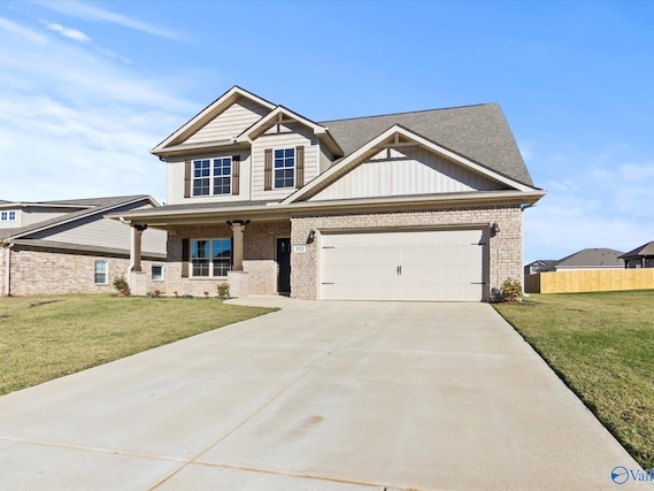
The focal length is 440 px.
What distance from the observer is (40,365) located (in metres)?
6.44

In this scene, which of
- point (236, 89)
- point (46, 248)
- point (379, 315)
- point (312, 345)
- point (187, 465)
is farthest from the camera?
point (46, 248)

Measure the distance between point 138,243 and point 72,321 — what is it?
26.0 feet

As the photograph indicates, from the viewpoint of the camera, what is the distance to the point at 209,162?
1866cm

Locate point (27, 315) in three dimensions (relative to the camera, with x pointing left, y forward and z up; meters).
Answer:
(8.39, 12.05, -1.96)

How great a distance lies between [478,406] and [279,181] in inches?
543

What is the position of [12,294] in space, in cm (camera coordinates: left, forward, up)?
(1478, 2020, -232)

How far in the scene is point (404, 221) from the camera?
14.5 m

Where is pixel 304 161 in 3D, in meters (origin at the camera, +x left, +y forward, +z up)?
(0.89, 16.89, 3.23)

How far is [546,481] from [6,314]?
46.5ft

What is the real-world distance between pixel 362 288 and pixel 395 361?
862cm

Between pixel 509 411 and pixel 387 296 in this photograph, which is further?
pixel 387 296

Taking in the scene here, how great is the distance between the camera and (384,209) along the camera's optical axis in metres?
14.7

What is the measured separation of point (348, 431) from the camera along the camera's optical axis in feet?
13.1

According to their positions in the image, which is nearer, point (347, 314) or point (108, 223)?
point (347, 314)

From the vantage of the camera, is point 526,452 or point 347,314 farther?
point 347,314

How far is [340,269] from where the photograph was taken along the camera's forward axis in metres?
15.3

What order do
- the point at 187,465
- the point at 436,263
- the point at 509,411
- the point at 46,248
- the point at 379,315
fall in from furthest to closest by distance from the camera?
the point at 46,248 → the point at 436,263 → the point at 379,315 → the point at 509,411 → the point at 187,465

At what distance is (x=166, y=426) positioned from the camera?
4155 millimetres

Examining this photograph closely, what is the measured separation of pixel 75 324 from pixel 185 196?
9.46m

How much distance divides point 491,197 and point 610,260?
5325 cm

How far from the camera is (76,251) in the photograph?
22996 millimetres

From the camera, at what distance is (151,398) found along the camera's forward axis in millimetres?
4972
